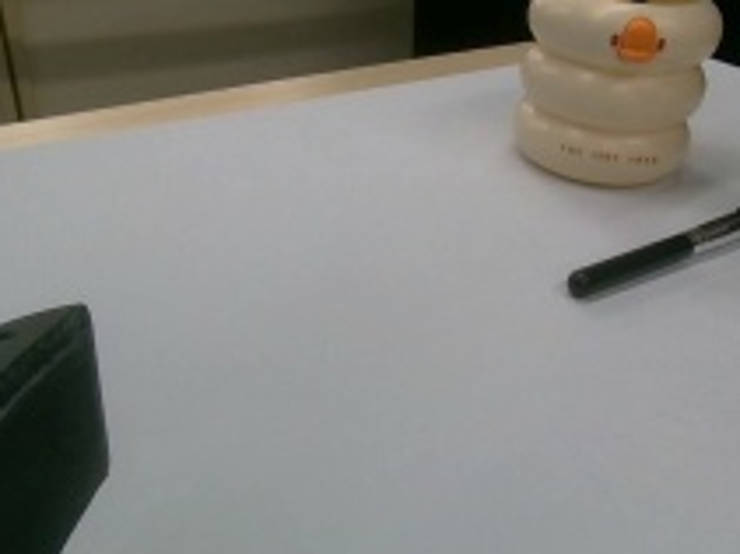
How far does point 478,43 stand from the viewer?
5.028 ft

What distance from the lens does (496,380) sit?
0.275 metres

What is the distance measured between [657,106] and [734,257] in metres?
0.089

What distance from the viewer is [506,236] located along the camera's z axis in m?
0.368

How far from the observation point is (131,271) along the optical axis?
12.75 inches

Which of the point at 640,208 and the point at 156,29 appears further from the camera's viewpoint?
the point at 156,29

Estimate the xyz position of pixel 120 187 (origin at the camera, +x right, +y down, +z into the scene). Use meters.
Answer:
(-0.127, -0.046, 0.392)

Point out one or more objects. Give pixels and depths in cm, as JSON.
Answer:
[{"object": "cream ringed cup", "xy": [619, 78], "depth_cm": 39.0}, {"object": "black makeup brush", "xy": [678, 240], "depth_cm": 35.1}]

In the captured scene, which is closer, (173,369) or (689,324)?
(173,369)

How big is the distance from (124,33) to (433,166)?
4.208 ft

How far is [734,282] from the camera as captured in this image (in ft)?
1.122

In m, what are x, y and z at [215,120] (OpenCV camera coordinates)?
(-0.096, -0.097, 0.477)

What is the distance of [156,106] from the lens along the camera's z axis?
544 millimetres

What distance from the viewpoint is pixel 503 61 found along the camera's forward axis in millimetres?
684

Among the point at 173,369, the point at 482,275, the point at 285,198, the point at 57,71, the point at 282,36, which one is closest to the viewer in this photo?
the point at 173,369

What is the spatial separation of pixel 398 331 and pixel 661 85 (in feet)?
0.676

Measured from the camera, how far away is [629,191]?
42.3 cm

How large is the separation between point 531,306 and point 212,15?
1473mm
